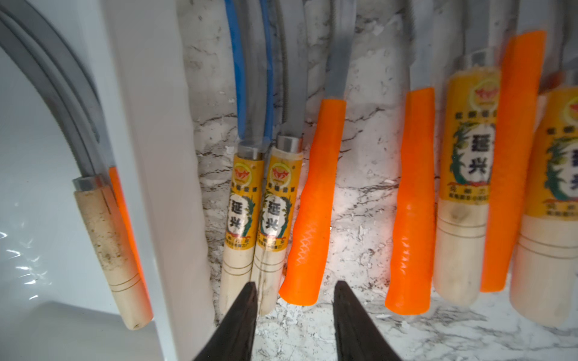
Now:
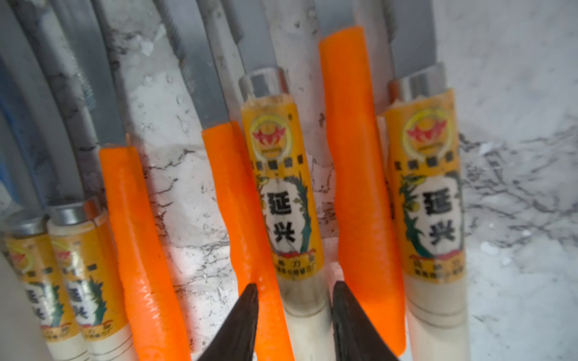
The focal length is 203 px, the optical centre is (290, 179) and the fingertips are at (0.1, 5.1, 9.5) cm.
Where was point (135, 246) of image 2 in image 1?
[326, 177]
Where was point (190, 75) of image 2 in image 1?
[414, 50]
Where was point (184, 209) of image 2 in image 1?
[358, 156]
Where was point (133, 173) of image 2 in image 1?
[341, 120]
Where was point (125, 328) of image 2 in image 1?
[288, 247]
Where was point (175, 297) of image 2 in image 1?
[327, 228]
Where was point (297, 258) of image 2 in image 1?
[484, 187]
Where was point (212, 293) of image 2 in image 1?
[352, 230]
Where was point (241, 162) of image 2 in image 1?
[431, 118]
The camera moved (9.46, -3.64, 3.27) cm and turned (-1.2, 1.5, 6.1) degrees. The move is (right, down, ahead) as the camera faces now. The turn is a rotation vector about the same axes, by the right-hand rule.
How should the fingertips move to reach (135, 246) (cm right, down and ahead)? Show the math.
Match in image 1: (326, 177)
Lens distortion: small
Without the rotation = (326, 177) rotated by (1.2, -1.5, -6.1) degrees = (320, 169)
Disparity in x = 320 - 135 = 185 px
Pixels from centre = 320 - 290 = 30 px
Depth = (focal length * move right - pixels from centre * move ahead) / disparity = (203 * 9.46 - 30 * 3.27) / 185 = (1920.38 - 98.1) / 185 = 1822.28 / 185 = 9.9 cm
Right of the camera = (x - centre x) * depth / focal length = (135 - 290) * 9.9 / 203 = -7.6 cm
Down from the camera = (y - centre y) * depth / focal length = (246 - 179) * 9.9 / 203 = 3.3 cm
From the fingertips = (right, down, depth) - fingertips = (-7.6, 3.3, 9.9) - (0.1, 5.1, 9.5) = (-7.7, -1.8, 0.4) cm
Would closing now pinch that exact spot? no
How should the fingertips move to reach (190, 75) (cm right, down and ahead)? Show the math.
Match in image 1: (414, 50)
Lens distortion: small
Without the rotation = (414, 50) rotated by (1.2, -1.5, -6.1) degrees = (394, 34)
Disparity in x = 394 - 190 = 204 px
Pixels from centre = 394 - 290 = 104 px
Depth = (focal length * move right - pixels from centre * move ahead) / disparity = (203 * 9.46 - 104 * 3.27) / 204 = (1920.38 - 340.08) / 204 = 1580.3 / 204 = 7.7 cm
Right of the camera ~ -3.9 cm
Down from the camera ~ -3.7 cm
From the fingertips = (right, down, depth) - fingertips = (-3.9, -3.7, 7.7) - (0.1, 5.1, 9.5) = (-4.0, -8.8, -1.8) cm
Would closing now pinch that exact spot? no
